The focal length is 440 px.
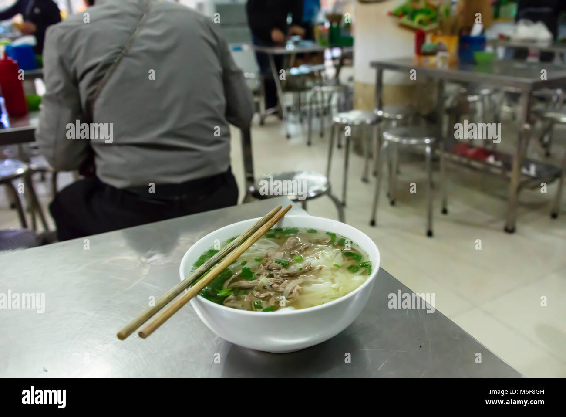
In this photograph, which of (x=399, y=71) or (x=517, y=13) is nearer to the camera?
(x=399, y=71)

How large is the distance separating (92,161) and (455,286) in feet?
6.38

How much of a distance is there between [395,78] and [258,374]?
155 inches

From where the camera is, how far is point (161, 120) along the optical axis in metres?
1.73

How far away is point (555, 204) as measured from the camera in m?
3.13

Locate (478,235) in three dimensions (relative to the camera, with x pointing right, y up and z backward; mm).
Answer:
(1295, -182, -2939)

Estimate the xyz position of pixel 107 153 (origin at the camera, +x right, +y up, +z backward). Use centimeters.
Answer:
(-70, 22, -176)

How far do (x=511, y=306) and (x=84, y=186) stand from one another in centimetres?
212

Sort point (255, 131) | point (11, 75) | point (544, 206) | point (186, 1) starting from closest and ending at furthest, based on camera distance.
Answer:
point (11, 75), point (544, 206), point (255, 131), point (186, 1)

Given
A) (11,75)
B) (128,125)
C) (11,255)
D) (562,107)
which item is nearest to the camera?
(11,255)

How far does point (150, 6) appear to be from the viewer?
1.71 m

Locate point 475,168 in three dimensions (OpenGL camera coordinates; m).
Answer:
(1.42, 0.29, -3.28)

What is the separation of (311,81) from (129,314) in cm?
519

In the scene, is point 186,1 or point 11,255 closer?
point 11,255

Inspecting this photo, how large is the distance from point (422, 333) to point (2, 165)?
2592 mm

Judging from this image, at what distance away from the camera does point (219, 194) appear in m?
1.91

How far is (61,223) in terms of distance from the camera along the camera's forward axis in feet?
6.35

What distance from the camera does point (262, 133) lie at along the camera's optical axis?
5609 millimetres

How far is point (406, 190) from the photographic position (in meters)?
3.77

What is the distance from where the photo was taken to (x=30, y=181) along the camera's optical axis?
2688 mm

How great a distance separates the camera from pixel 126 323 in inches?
32.1

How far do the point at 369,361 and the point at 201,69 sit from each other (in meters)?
1.41

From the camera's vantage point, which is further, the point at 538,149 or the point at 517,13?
the point at 517,13
